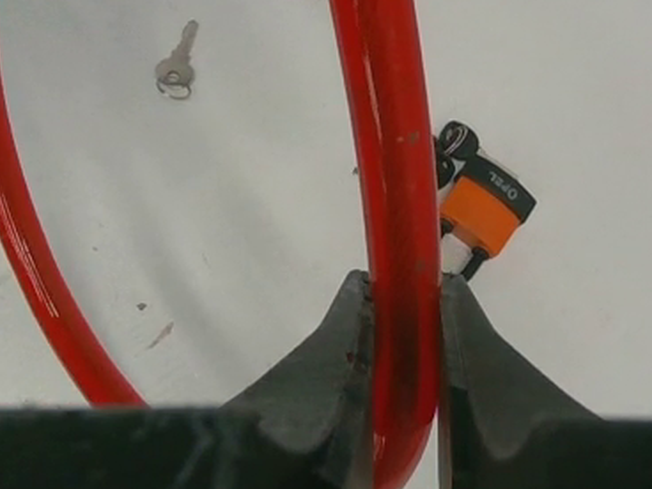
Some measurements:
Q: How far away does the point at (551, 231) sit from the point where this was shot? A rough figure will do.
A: Somewhere near 16 in.
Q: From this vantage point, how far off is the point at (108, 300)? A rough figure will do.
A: It's about 13 in away.
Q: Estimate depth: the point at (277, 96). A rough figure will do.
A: Somewhere near 15 in.
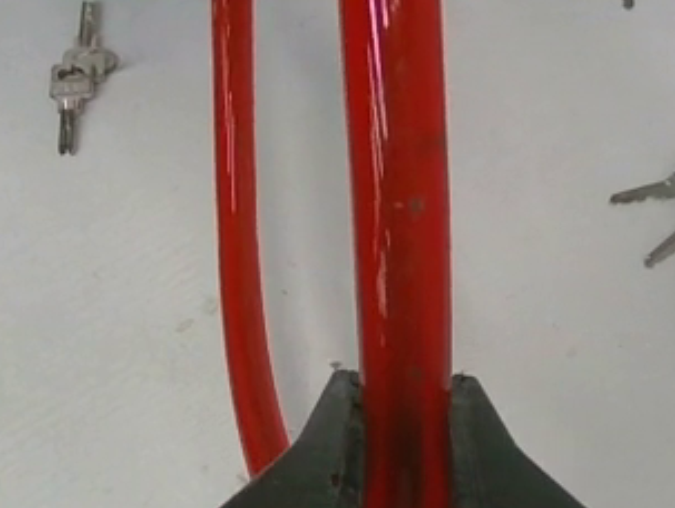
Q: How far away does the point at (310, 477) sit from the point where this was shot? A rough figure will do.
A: Somewhere near 4 in.
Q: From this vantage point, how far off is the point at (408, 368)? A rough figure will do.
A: It's about 5 in away.
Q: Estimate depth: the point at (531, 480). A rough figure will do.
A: Somewhere near 4 in.
